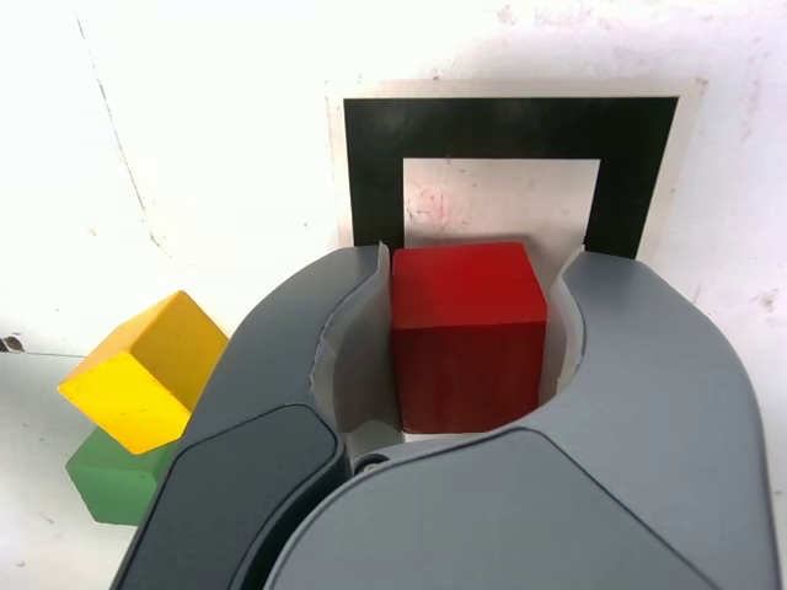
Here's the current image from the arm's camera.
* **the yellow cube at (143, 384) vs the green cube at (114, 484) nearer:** yellow cube
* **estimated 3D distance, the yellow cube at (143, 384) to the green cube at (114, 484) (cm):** 6.7
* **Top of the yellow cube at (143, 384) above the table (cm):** 4.0
